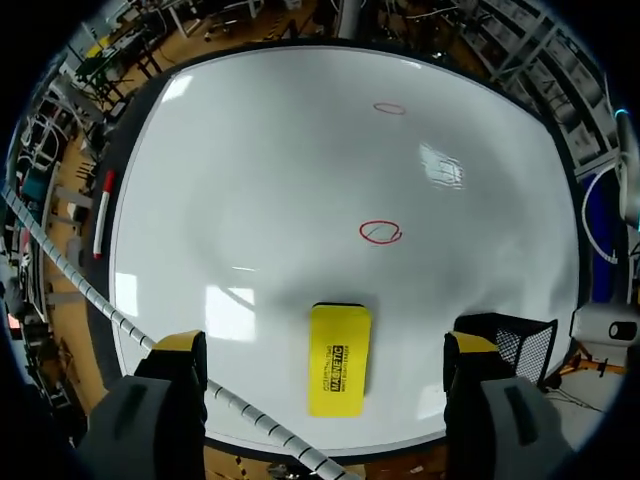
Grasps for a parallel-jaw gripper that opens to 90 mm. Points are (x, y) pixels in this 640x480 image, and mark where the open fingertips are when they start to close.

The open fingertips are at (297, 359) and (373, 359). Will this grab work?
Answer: Yes

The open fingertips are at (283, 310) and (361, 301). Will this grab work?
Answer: No

